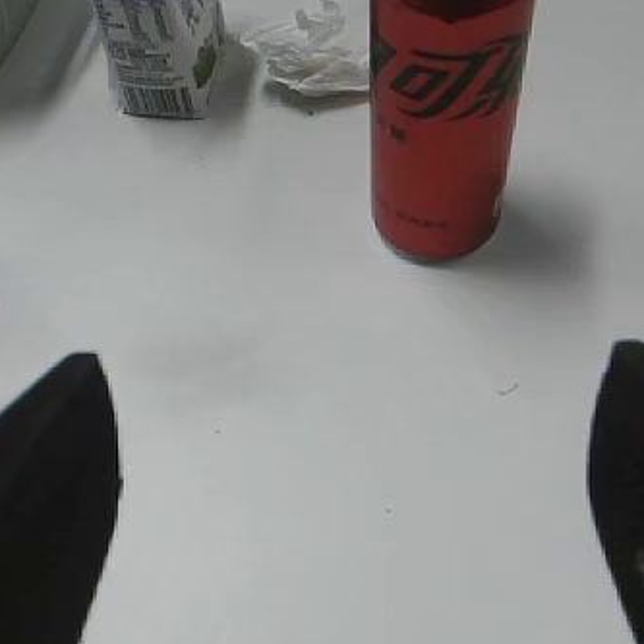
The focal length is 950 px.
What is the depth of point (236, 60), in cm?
48.0
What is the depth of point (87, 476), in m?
0.11
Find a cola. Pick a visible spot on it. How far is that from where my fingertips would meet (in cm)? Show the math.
Where the fingertips would meet: pixel (360, 426), depth: about 12.1 cm
Cola: pixel (449, 74), depth: about 31.6 cm
Forward = object depth - fingertip depth = 31.6 - 12.1 = 19.5 cm
Right of the fingertips: about 2.8 cm
Down from the fingertips: about -7.7 cm
Straight-line distance = sqrt(forward^2 + right^2 + down^2) = sqrt(19.5^2 + 2.8^2 + (-7.7)^2) = 21.2 cm
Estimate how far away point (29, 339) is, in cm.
38.1
